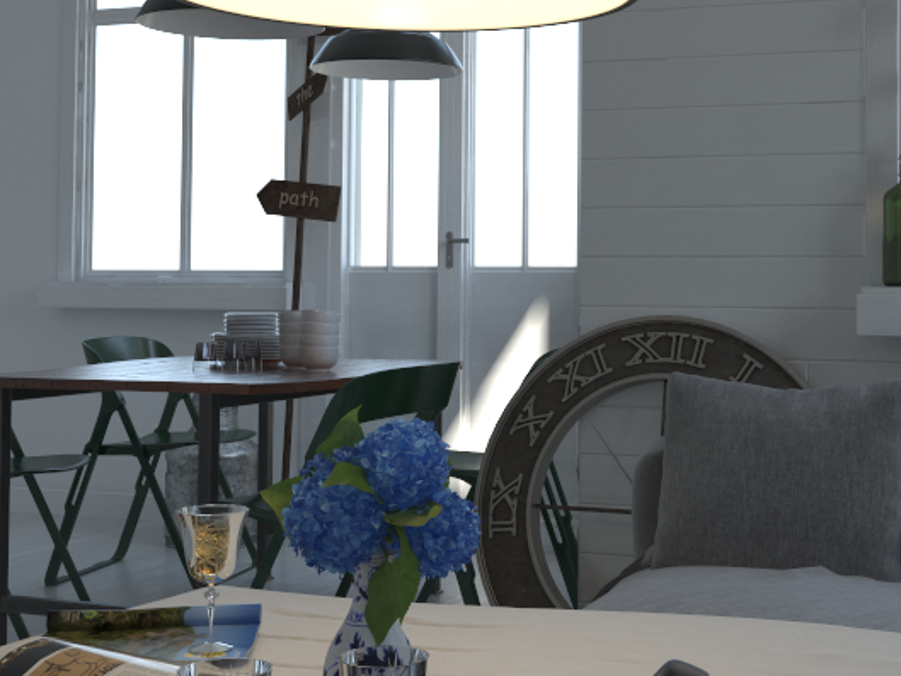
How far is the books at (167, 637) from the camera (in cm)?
210.1
